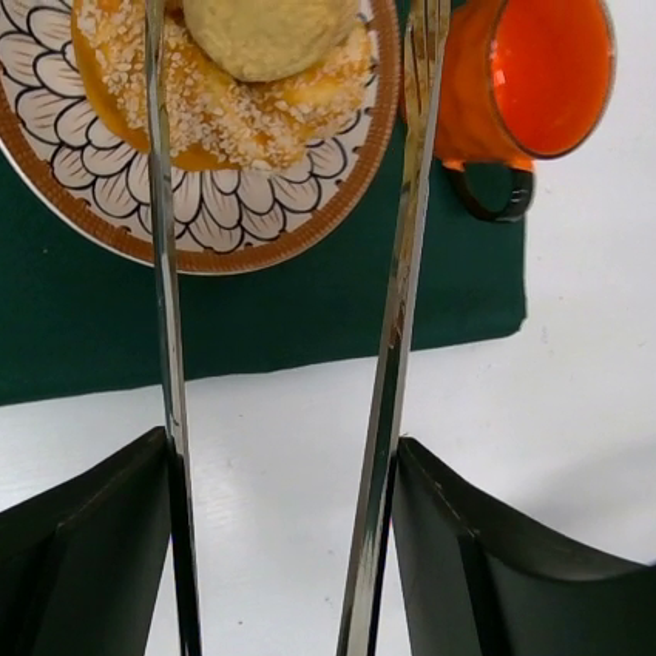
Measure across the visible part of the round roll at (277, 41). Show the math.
Real size ≈ 5.7 cm
Edge pixels: (195, 41), (344, 41)
Size in pixels = 344 - 195 = 149 px
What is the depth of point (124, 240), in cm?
28.3
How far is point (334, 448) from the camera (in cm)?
40.8
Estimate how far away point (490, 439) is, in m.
0.471
